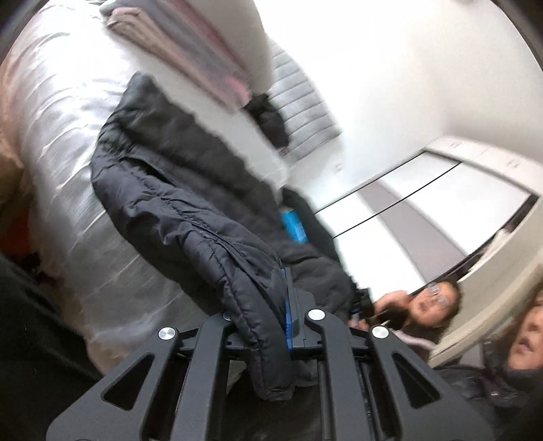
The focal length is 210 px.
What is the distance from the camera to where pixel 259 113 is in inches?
59.17

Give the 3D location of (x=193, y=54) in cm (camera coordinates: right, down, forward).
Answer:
(-31.2, -69.0, 60.1)

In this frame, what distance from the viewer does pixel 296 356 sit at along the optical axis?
67 millimetres

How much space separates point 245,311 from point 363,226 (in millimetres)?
1834

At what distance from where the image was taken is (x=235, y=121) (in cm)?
101.1

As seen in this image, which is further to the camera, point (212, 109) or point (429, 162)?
point (429, 162)

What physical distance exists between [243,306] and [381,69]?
272.2 centimetres

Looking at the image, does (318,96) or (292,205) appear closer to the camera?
(292,205)

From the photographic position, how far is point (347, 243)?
168.4 centimetres

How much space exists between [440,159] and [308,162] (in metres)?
1.544

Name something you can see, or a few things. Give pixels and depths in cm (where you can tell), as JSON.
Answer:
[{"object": "shiny white cover", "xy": [58, 136]}, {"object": "grey padded headboard", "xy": [299, 102], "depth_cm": 197.5}, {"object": "large black padded jacket", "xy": [176, 190]}]

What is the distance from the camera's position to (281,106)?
2002mm

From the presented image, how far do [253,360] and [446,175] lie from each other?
2.128 meters

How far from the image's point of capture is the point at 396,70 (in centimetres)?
161.9

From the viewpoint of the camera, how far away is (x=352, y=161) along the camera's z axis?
225.8 centimetres

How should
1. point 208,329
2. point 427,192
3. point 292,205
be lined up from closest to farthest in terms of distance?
point 208,329 → point 292,205 → point 427,192

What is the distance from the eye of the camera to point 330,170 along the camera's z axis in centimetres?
233.0

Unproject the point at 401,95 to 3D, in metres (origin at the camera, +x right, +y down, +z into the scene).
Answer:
(1.534, -1.512, 1.771)
